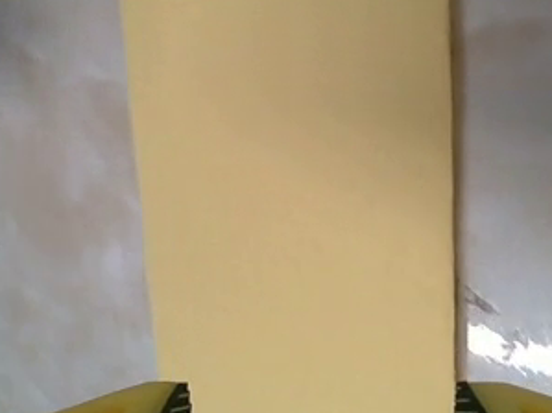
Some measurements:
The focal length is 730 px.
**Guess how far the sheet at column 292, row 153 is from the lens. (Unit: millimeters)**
Roughly 157 millimeters

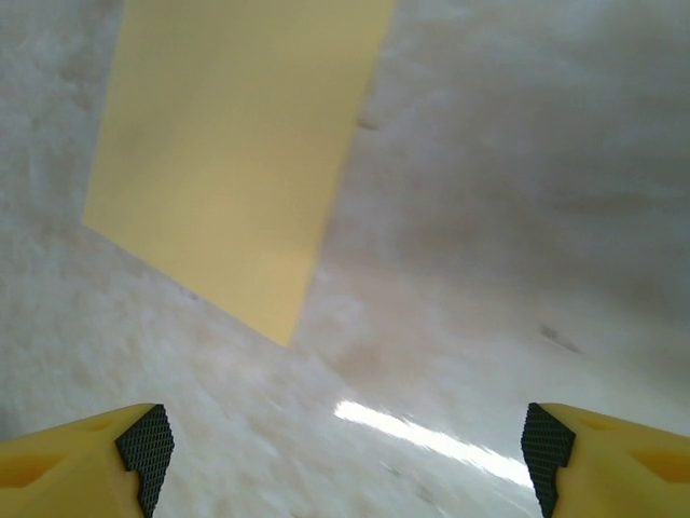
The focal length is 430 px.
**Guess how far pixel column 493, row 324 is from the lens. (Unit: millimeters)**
Roughly 153 millimeters

